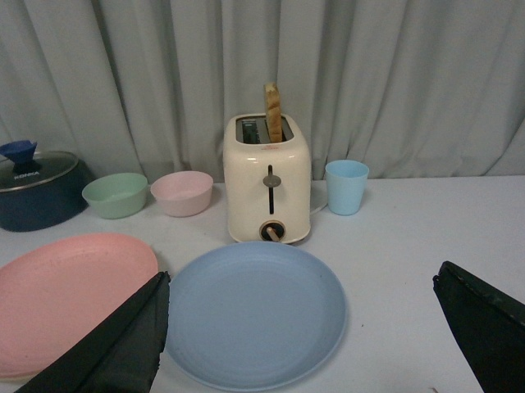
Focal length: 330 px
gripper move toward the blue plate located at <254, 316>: 0.7 inches left, 10.1 inches down and 7.9 inches forward.
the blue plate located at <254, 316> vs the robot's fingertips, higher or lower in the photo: Lower.
